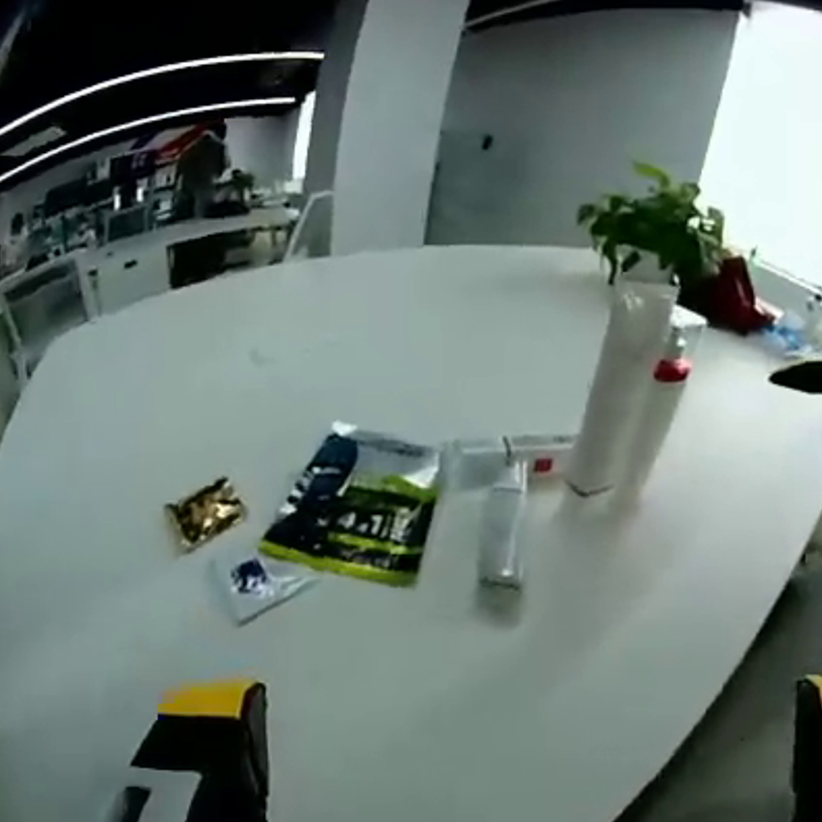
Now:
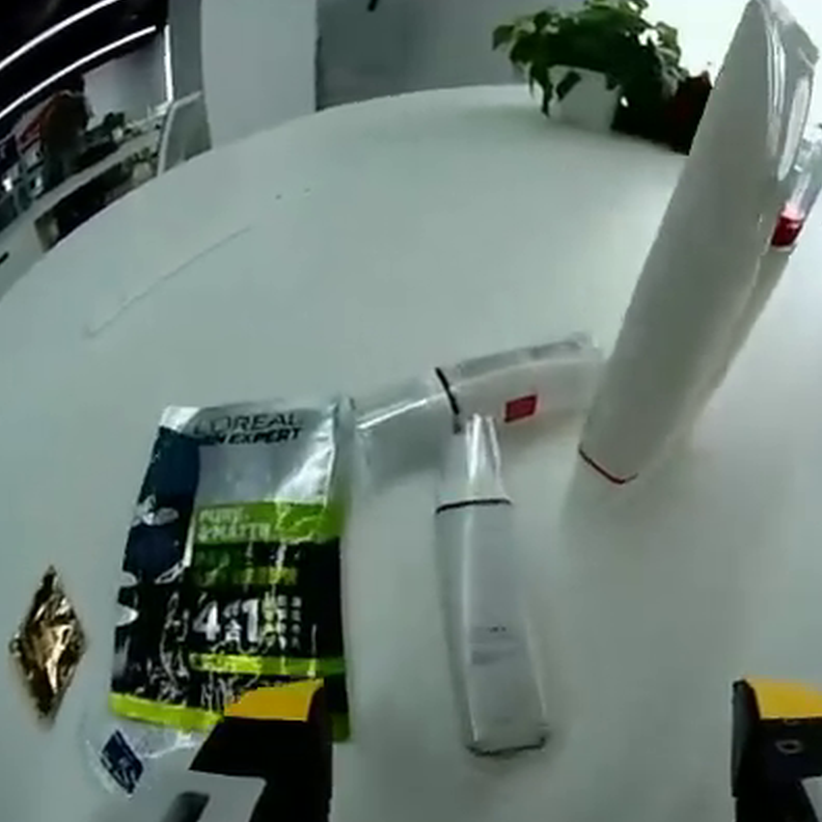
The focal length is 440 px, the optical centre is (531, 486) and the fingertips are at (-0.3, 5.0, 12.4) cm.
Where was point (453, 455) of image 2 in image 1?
[503, 475]
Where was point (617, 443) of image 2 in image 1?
[582, 472]
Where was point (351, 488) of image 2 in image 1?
[445, 485]
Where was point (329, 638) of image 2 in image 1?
[418, 539]
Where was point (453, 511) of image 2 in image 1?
[496, 491]
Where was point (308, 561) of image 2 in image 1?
[416, 507]
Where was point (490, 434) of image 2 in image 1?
[524, 471]
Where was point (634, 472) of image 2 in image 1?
[592, 489]
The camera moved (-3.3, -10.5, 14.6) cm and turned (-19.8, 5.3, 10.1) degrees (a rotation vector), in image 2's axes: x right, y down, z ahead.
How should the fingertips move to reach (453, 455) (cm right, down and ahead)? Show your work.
Match in image 1: (503, 475)
Lens distortion: small
With the camera's turn undone = (503, 475) rotated by (19.8, -5.3, -10.1) degrees = (442, 324)
Disparity in y = 324 - 455 = -131 px
Pixels from centre = 324 - 486 = -162 px
Depth = (focal length · move down - pixels from centre · move ahead) / disparity = (440 · (-10.5) - (-162) · 14.6) / (-131) = (-4620 - (-2365.2)) / (-131) = -2254.8 / (-131) = 17.2 cm
Right of the camera = (x - centre x) · depth / focal length = (453 - 531) · 17.2 / 440 = -3.0 cm
Down from the camera = (y - centre y) · depth / focal length = (455 - 486) · 17.2 / 440 = -1.2 cm
Offset = (right, down, depth) - fingertips = (-3.0, -1.2, 17.2) - (-0.3, 5.0, 12.4) = (-2.7, -6.2, 4.8) cm
If I closed now, would that point be between the fingertips? no
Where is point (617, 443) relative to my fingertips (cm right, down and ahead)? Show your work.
Match in image 1: (582, 472)
Lens distortion: small
With the camera's turn undone = (582, 472) rotated by (19.8, -5.3, -10.1) degrees = (526, 307)
Disparity in y = 307 - 443 = -136 px
Pixels from centre = 307 - 486 = -179 px
Depth = (focal length · move down - pixels from centre · move ahead) / disparity = (440 · (-10.5) - (-179) · 14.6) / (-136) = (-4620 - (-2613.4)) / (-136) = -2006.6 / (-136) = 14.8 cm
Right of the camera = (x - centre x) · depth / focal length = (617 - 531) · 14.8 / 440 = 2.9 cm
Down from the camera = (y - centre y) · depth / focal length = (443 - 486) · 14.8 / 440 = -1.4 cm
Offset = (right, down, depth) - fingertips = (2.9, -1.4, 14.8) - (-0.3, 5.0, 12.4) = (3.2, -6.4, 2.4) cm
If I closed now, would that point be between the fingertips? no
